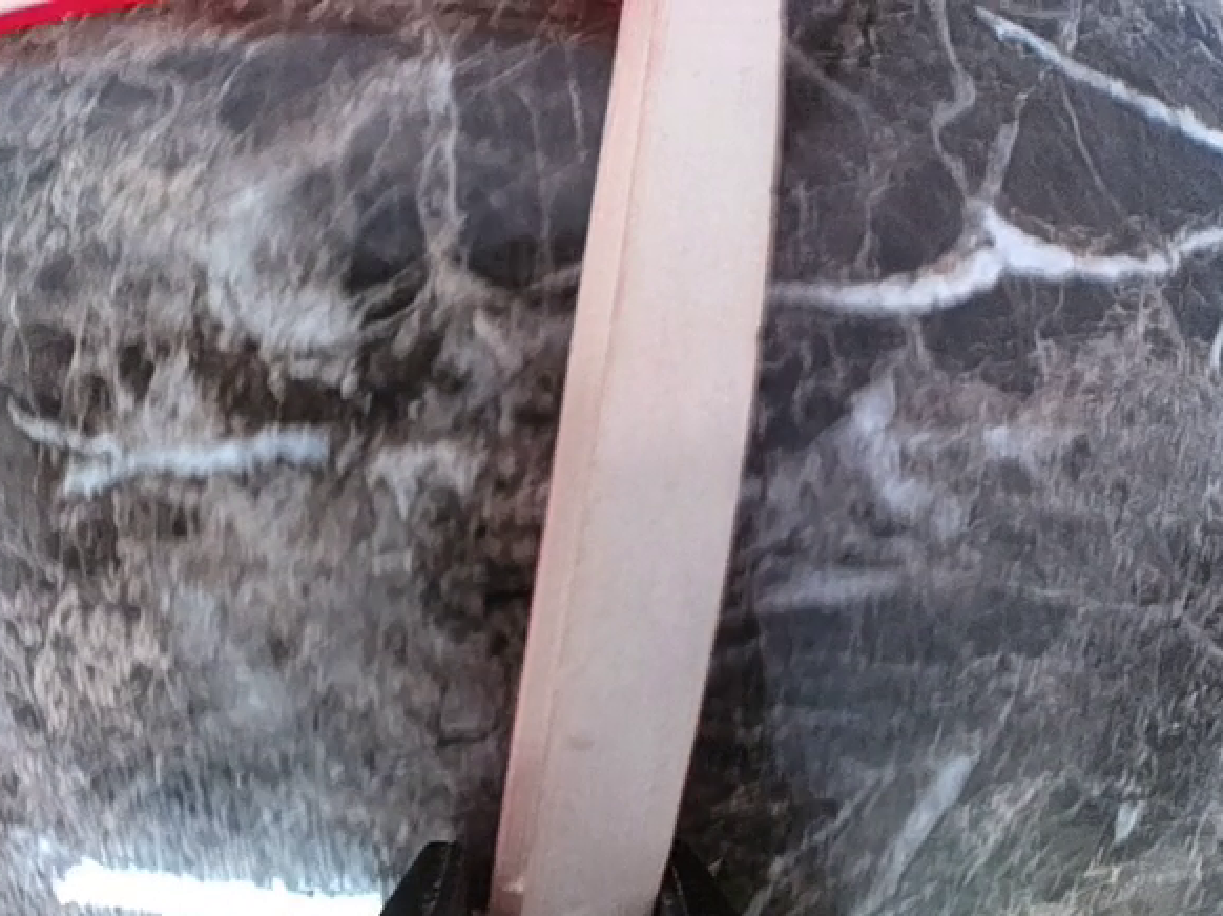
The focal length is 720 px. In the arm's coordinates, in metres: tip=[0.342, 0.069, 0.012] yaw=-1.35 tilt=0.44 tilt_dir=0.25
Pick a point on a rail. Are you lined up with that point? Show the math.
Rail: pixel (637, 526)
Going straight down, the gripper lands at: (556, 871)
Offset right in the picture ≈ 0.010 m
Offset up in the picture ≈ 0.050 m
Picture right, in the arm's axes = (cos(yaw), sin(yaw)) = (cos(-1.35), sin(-1.35)) = (0.219, -0.976)
Picture up, in the arm's axes = (-sin(yaw), cos(yaw)) = (0.976, 0.219)
Move = offset right * picture right + offset up * picture up = 0.010 * (0.219, -0.976) + 0.050 * (0.976, 0.219) = (0.051, 0.001) m
Target = tip + move = (0.342, 0.069) + (0.051, 0.001) = (0.393, 0.070) m
Length of the move = sqrt(0.051^2 + 0.001^2) = 0.051 m
Lined up (within 0.02 m)? 0.051 >= 0.02, so no
